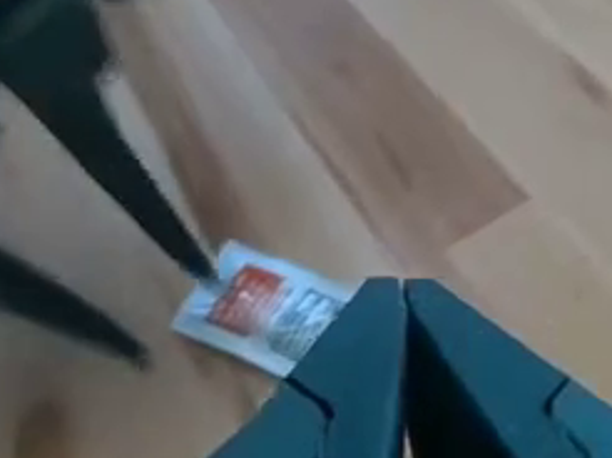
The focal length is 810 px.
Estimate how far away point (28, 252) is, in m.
0.266
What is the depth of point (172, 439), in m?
0.214
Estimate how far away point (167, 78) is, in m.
0.303
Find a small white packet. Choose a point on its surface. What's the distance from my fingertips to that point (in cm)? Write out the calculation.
Where the fingertips would meet: pixel (413, 310), depth ≈ 10.9 cm
Small white packet: pixel (259, 317), depth ≈ 23.1 cm
Forward = object depth − fingertip depth = 23.1 − 10.9 = 12.2 cm
Right of the fingertips ≈ -3.2 cm
Down from the fingertips ≈ 2.3 cm
Distance = √(forward² + right² + down²) = √(12.2² + (-3.2)² + 2.3²) = 12.8 cm
